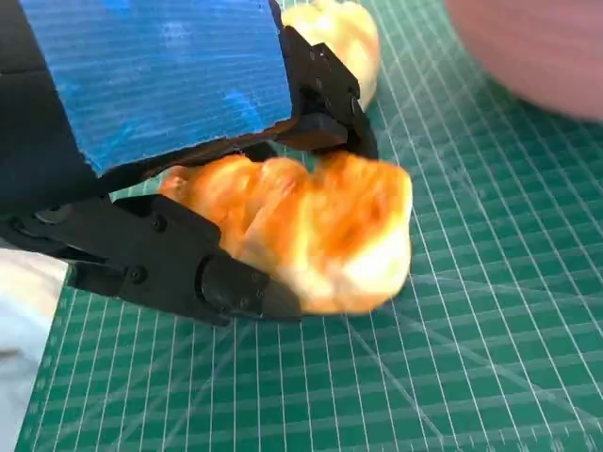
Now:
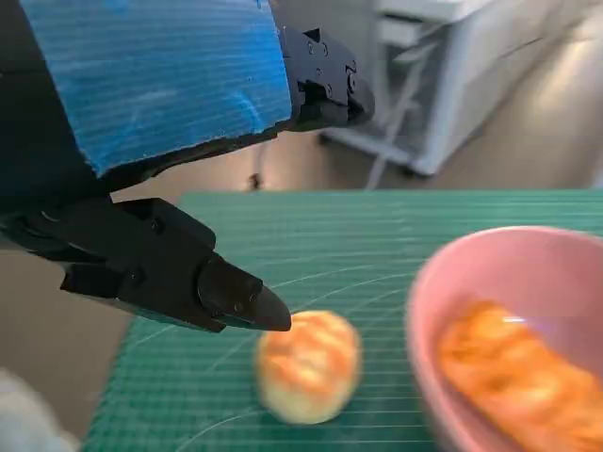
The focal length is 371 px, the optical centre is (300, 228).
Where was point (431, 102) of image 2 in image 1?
out of view
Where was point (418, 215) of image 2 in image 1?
out of view
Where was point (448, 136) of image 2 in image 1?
out of view
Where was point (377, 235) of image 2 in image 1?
out of view
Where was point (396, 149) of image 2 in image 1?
out of view
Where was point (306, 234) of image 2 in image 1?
out of view
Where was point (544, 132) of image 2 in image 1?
out of view
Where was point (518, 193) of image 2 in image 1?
out of view
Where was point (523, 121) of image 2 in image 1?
out of view
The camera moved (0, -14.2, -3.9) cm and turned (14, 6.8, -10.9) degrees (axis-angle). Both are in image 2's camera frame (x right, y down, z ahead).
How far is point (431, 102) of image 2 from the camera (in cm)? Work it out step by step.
Same point in image 1: out of view, so can't triangulate
Depth by eye ≈ 116.4 cm
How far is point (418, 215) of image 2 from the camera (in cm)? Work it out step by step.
Same point in image 1: out of view, so can't triangulate
Depth by eye ≈ 43.0 cm
